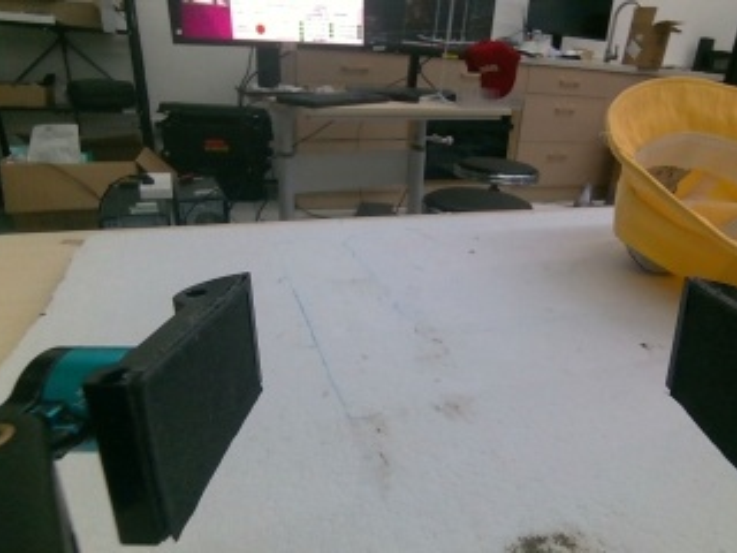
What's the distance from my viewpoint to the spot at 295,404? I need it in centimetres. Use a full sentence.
As far as I can tell, the spot at 295,404 is 21 centimetres from the camera.
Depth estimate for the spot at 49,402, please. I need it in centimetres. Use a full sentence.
Looking through the camera, the spot at 49,402 is about 7 centimetres away.
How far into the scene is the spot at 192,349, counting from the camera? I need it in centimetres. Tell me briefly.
The depth of the spot at 192,349 is 7 centimetres.
